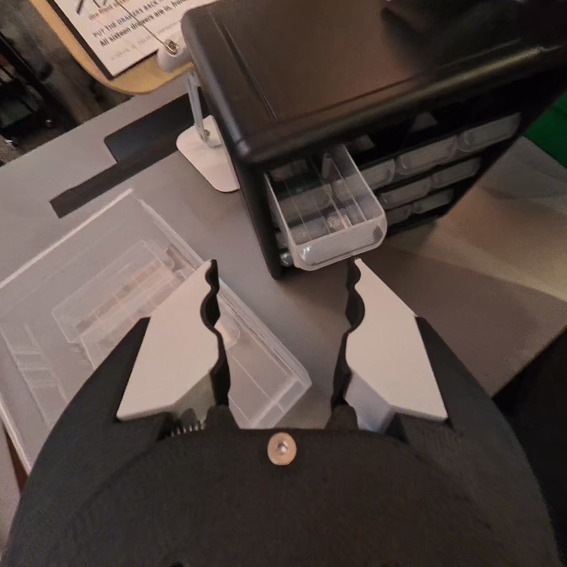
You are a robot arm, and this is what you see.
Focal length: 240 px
Is the black cabinet near x=322, y=76 in excess of 8 centimetres from the lens?
Options: Yes | No
Yes

Which one is less deep in the scene, the surface at x=182, y=42 or the grey worktop near x=233, y=233?
Options: the grey worktop near x=233, y=233 | the surface at x=182, y=42
the surface at x=182, y=42

Checking: how far is the surface at x=72, y=295 from my camera right now?
Options: 8.7 centimetres | 16.3 centimetres | 30.3 centimetres
30.3 centimetres

Farther one, the surface at x=355, y=219 or the surface at x=395, y=502?
Options: the surface at x=395, y=502 | the surface at x=355, y=219
the surface at x=355, y=219

What's the z-distance of the surface at x=131, y=156 from the camera?
Options: 42.8 centimetres | 21.1 centimetres
42.8 centimetres

I wonder if the surface at x=9, y=389 is further away from the camera than the surface at x=308, y=220.
Options: No | Yes
Yes

Taking depth into account, what's the distance between the surface at x=308, y=220 and the black cabinet near x=322, y=76?
Options: 4.9 centimetres | 28.2 centimetres | 15.7 centimetres | 8.8 centimetres
8.8 centimetres

